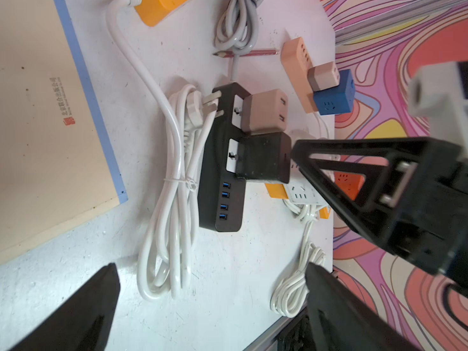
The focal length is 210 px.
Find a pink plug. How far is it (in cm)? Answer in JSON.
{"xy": [265, 111], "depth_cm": 23.5}
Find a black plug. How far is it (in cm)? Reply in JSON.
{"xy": [263, 158], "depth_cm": 22.4}
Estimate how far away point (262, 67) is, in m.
0.35
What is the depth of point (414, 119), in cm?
58.8
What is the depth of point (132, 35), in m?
0.18
